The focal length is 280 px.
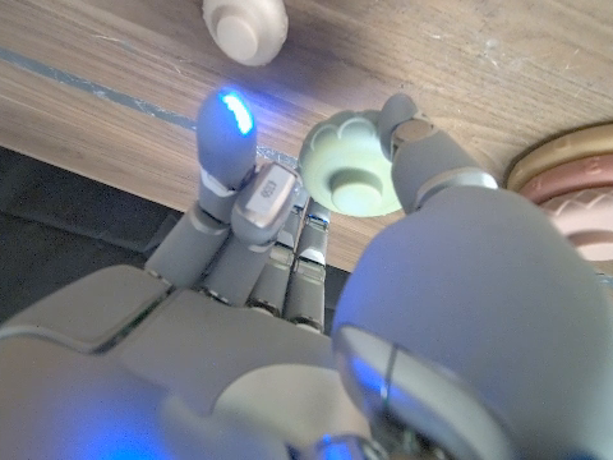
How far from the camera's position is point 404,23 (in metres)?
0.16

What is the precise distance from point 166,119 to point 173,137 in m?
0.03

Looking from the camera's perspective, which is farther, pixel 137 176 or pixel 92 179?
pixel 92 179

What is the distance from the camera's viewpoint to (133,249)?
487 millimetres

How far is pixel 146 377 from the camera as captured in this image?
51 mm

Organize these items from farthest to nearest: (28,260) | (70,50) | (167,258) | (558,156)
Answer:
1. (28,260)
2. (70,50)
3. (558,156)
4. (167,258)

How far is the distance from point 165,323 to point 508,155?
0.26 m

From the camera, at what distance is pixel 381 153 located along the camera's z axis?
12.2 cm

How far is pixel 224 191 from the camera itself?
9.4 centimetres

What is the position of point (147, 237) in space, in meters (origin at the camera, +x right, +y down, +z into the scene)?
(-0.294, 0.012, 0.497)

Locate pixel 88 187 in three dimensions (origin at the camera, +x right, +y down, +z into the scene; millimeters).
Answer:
(-405, -73, 494)

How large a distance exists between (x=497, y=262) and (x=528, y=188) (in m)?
0.21

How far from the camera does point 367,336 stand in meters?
0.05

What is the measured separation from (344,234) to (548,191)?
0.778 feet

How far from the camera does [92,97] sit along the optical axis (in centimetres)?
27.6

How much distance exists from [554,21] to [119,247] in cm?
57.8

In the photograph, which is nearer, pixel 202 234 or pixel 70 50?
pixel 202 234

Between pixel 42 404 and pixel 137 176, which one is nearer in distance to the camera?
pixel 42 404

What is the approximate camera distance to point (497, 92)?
0.614 feet

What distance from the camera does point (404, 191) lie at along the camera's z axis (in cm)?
8.7

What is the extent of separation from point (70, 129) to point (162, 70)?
0.21m

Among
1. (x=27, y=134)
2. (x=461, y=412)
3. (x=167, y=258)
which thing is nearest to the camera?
(x=461, y=412)

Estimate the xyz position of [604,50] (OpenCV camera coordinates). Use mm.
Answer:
(147, -82, 158)
